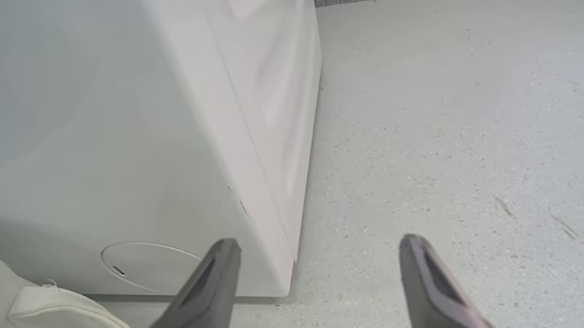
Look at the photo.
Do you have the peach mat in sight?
No.

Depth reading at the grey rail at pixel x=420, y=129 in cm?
I don't see any grey rail in this image.

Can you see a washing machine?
Yes.

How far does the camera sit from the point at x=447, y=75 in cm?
63.1 centimetres.

